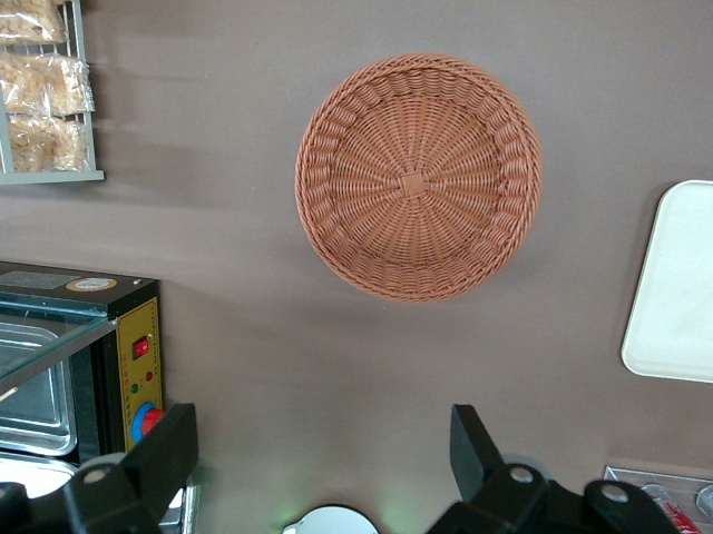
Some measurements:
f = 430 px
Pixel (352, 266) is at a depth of 56 centimetres.
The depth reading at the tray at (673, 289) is 57 centimetres.
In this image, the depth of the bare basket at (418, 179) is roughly 55 centimetres.
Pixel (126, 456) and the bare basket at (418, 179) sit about 49 centimetres from each other.
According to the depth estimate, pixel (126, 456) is 11 centimetres from the camera.
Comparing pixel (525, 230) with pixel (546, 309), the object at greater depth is pixel (546, 309).
